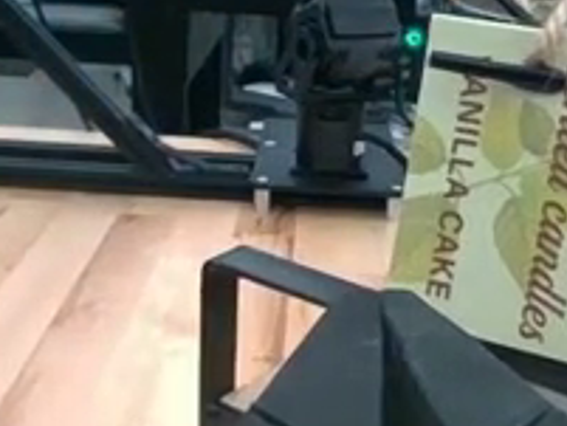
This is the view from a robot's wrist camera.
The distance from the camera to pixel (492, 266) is 14.7cm.
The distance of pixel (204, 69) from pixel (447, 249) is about 119.9cm.
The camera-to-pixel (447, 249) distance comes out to 14.9cm.
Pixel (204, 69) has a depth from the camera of 132.1cm.
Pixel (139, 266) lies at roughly 62.8cm from the camera.
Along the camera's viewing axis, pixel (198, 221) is 71.4cm out.
